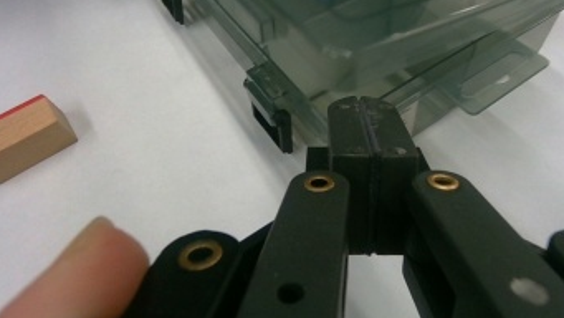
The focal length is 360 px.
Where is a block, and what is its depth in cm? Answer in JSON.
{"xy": [22, 138], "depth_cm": 14.9}
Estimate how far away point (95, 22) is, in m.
0.221
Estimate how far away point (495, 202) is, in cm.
13.8
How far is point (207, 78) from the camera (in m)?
0.186
